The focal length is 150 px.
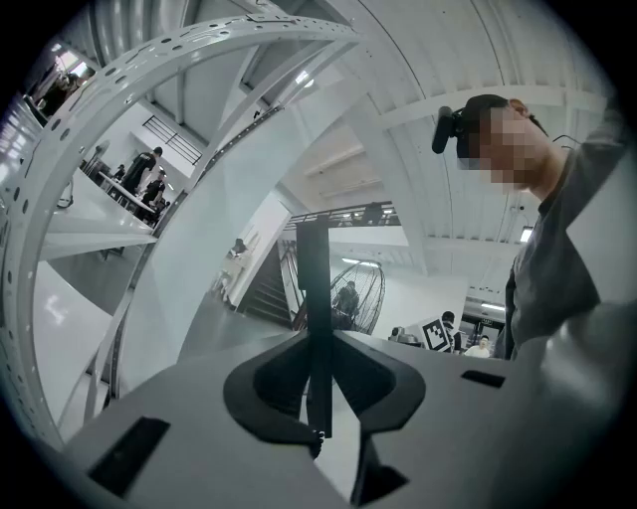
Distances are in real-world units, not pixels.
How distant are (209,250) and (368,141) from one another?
5.143ft

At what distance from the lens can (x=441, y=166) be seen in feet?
3.943

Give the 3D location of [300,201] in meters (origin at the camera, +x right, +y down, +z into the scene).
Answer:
(-0.715, -2.095, 5.650)

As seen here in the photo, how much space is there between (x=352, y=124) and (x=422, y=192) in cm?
120.9

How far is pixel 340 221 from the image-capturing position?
4048 mm

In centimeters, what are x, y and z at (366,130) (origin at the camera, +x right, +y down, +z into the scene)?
(44.3, -114.1, 111.2)

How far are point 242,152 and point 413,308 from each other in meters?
3.536

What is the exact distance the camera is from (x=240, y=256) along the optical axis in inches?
103.93

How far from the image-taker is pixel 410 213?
179.1 cm

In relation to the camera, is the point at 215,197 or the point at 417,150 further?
the point at 417,150

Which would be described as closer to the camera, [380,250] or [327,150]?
[380,250]

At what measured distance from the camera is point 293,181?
17.576ft

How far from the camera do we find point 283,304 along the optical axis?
321.0cm

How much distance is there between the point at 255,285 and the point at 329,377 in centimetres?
309.3

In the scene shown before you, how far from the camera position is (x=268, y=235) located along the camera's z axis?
104.83 inches

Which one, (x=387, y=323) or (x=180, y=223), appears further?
(x=387, y=323)

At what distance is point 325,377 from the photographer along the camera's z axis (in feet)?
0.312

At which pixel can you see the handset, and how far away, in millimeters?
(313, 299), 96 millimeters
